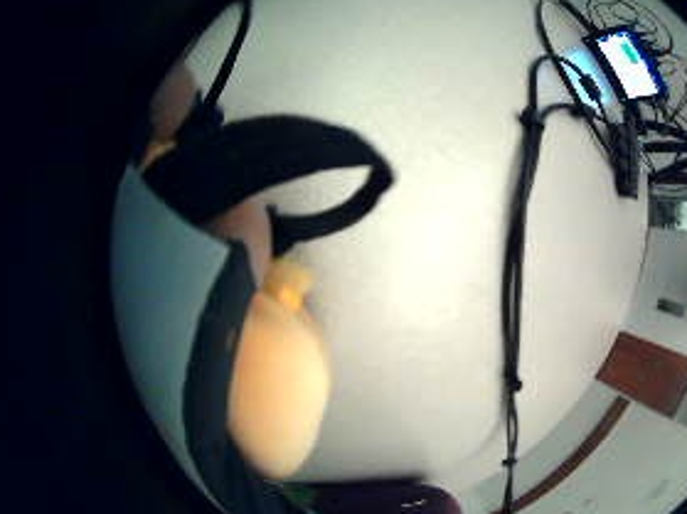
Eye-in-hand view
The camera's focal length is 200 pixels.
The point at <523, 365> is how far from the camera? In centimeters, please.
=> About 8.5 cm.
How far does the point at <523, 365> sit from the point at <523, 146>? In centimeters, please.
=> About 14.4 cm.
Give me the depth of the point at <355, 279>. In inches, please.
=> About 3.6 in.
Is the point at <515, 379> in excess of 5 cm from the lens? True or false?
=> True.
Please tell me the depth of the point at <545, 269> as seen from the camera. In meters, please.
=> About 0.074 m.
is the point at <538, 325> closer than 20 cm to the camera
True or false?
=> True.
